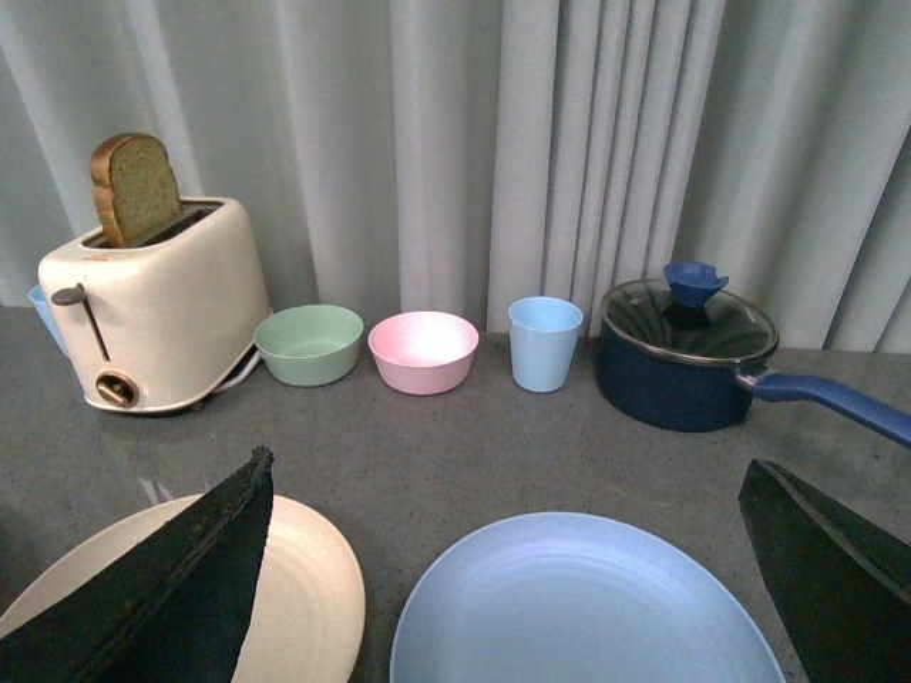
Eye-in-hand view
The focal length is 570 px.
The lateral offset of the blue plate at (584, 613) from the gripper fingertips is 3.0 inches to the right.
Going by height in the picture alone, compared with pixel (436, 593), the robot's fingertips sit higher.
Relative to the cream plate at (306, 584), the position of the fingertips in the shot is higher.
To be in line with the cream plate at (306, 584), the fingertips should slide 4.4 inches to the left.
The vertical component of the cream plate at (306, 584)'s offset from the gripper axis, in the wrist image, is 10.4 inches down.
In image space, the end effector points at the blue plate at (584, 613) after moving down.
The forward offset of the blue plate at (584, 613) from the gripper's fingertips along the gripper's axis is 6.3 inches.
